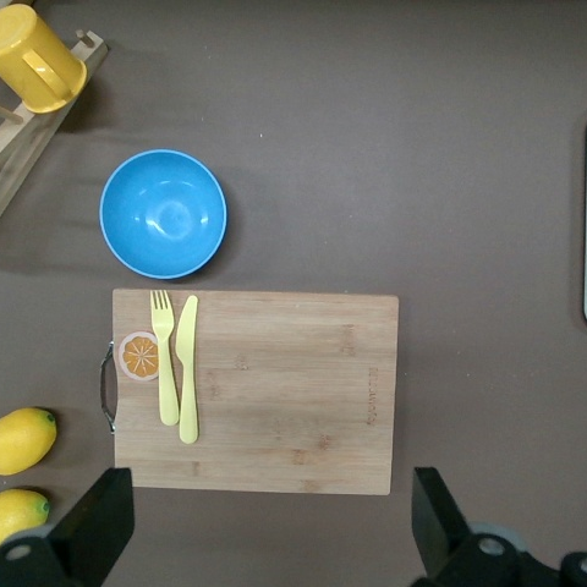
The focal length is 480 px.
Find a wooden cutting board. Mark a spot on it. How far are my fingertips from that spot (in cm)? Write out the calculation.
Where the fingertips would meet: pixel (273, 478), depth ≈ 16.4 cm
Wooden cutting board: pixel (295, 367), depth ≈ 55.2 cm
Forward = object depth - fingertip depth = 55.2 - 16.4 = 38.8 cm
Right of the fingertips ≈ 0.1 cm
Down from the fingertips ≈ 1.8 cm
Straight-line distance = sqrt(forward^2 + right^2 + down^2) = sqrt(38.8^2 + 0.1^2 + 1.8^2) = 38.8 cm
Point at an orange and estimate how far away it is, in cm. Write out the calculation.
Pixel: (137, 354)
Edge pixels: (138, 332), (138, 379)
Size in pixels = 379 - 332 = 47 px
True size ≈ 5.6 cm
Distance from the camera = focal length * true size / size in pixels = 480 * 5.6 / 47 = 57.2 cm
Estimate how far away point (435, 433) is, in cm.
56.9
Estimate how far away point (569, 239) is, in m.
0.55
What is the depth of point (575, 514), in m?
0.57
